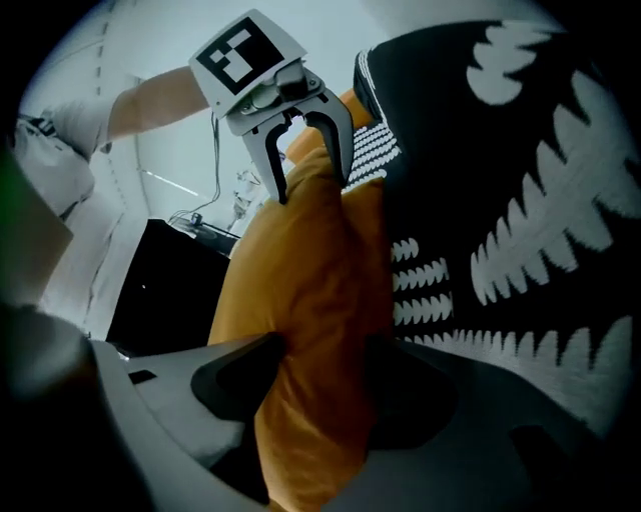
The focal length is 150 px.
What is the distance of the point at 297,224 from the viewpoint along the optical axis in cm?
14.9

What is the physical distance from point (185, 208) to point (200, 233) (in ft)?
4.080

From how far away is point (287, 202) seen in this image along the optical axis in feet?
0.591

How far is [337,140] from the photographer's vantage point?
0.139 m

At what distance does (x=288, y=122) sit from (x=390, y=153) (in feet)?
1.484

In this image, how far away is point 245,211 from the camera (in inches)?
91.46

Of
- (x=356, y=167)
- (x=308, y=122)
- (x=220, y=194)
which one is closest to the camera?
(x=308, y=122)

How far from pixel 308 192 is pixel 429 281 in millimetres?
265

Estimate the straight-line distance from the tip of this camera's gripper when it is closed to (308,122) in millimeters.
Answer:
206

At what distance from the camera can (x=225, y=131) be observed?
1.253 m

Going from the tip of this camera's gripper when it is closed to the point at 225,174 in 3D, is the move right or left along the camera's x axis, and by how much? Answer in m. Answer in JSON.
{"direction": "left", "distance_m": 1.326}

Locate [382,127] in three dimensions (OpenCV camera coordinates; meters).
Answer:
(0.273, -0.570, 0.506)

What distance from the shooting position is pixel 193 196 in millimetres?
2208

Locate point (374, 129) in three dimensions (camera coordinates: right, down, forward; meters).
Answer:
(0.247, -0.582, 0.536)

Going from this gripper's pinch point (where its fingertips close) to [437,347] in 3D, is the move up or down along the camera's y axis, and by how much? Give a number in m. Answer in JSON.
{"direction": "down", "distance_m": 0.098}

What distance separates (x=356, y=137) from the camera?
0.597m

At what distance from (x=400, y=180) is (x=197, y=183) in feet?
9.778

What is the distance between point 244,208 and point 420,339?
265.2 centimetres

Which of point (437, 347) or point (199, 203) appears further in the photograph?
point (199, 203)

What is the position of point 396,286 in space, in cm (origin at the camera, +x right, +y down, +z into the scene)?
(15.9, 5.8, 29.0)

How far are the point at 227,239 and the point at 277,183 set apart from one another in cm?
291.8

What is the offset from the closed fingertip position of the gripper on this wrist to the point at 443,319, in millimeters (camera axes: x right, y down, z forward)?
(221, 52, 101)

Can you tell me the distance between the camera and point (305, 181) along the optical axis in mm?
185

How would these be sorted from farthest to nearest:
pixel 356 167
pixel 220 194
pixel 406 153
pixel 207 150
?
pixel 220 194 → pixel 207 150 → pixel 356 167 → pixel 406 153

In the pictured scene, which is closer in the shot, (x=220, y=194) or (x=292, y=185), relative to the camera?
(x=292, y=185)

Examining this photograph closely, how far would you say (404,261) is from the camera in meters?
0.297
